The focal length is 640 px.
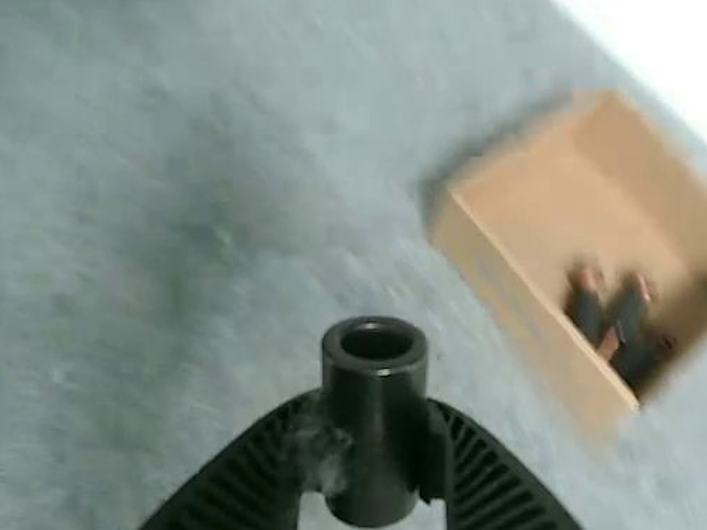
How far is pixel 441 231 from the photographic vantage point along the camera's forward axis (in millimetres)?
375

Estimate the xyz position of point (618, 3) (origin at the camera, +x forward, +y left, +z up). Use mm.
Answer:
(479, -201, 198)

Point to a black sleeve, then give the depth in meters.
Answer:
(375, 378), 0.110 meters

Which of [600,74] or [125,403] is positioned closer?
[125,403]

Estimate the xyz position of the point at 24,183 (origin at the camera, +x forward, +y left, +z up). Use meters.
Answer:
(0.362, 0.175, 0.043)

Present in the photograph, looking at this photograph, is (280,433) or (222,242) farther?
(222,242)

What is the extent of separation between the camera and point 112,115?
0.39 metres

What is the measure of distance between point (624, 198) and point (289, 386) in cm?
25.9

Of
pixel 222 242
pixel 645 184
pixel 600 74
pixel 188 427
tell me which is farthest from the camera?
pixel 600 74

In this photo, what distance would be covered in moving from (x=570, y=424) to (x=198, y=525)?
0.993 feet

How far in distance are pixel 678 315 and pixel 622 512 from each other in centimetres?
12.8

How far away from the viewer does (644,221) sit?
418mm

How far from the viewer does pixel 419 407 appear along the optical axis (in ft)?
0.38

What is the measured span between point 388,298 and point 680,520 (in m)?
0.20

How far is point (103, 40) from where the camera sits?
40.9cm

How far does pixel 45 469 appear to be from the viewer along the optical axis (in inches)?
11.92

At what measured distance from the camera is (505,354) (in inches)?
14.29

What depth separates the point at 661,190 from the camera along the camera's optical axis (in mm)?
410
